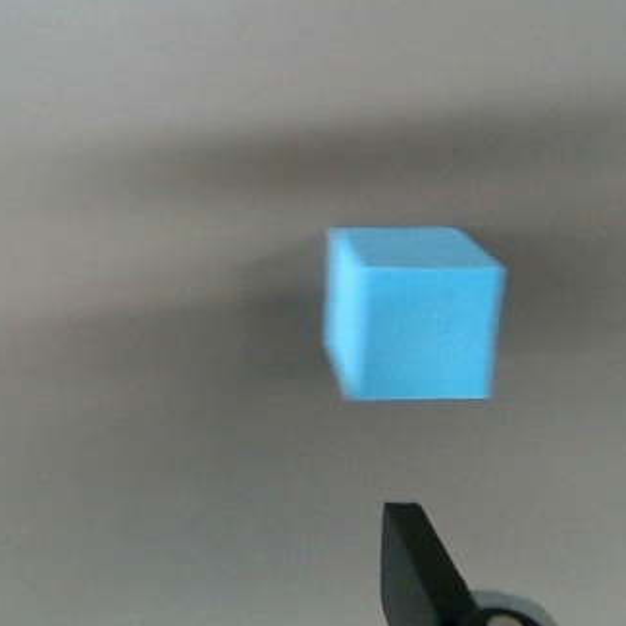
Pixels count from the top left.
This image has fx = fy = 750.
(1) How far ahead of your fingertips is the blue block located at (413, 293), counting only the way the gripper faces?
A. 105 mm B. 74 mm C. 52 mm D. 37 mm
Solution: A
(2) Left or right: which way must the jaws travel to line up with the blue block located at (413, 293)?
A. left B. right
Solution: B
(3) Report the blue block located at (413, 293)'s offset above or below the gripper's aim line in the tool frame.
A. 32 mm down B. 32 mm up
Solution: B
